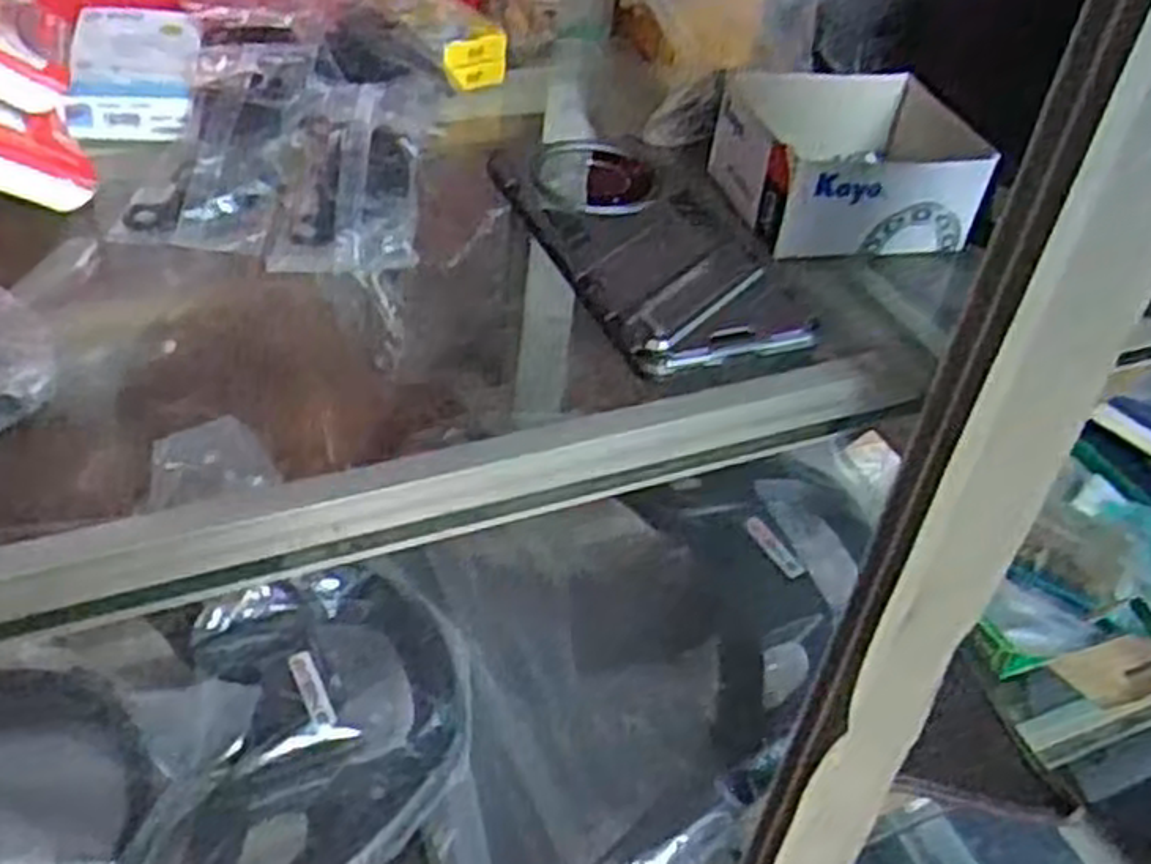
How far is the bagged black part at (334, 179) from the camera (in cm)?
47.9
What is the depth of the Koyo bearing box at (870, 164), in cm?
51.5
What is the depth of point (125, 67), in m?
0.512
